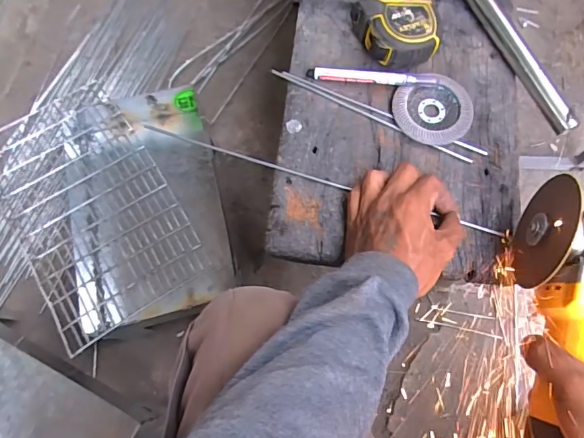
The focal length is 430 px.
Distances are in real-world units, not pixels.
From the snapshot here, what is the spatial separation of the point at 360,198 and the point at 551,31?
0.854 m

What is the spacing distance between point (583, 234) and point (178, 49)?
2.893ft

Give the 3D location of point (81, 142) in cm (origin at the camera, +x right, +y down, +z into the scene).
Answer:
(-34.5, -12.6, 73.4)

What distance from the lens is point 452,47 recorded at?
46.6 cm

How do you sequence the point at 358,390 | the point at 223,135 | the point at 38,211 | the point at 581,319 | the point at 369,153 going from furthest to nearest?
the point at 223,135 → the point at 38,211 → the point at 369,153 → the point at 581,319 → the point at 358,390

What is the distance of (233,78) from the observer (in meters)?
0.919

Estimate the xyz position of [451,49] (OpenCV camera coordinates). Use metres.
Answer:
(0.178, -0.189, 0.465)

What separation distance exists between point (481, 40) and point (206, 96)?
22.88 inches

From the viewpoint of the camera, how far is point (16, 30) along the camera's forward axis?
0.921 meters

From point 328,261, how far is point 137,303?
0.339 metres

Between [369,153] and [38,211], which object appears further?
[38,211]

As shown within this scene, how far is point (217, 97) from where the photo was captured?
89.9 centimetres

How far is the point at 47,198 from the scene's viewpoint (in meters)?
0.677

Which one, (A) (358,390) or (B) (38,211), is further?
(B) (38,211)

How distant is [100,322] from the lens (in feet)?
2.016

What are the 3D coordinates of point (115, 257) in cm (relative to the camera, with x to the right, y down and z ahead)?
(-25.5, 5.5, 64.3)

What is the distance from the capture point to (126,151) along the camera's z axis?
0.692 meters

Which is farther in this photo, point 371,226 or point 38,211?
point 38,211

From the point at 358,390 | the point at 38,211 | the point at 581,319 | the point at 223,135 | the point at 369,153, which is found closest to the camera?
the point at 358,390

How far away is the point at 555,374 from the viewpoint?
28.8 centimetres

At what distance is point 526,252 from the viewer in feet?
1.179

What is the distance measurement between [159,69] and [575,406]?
0.932 metres

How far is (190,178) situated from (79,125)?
19.9 cm
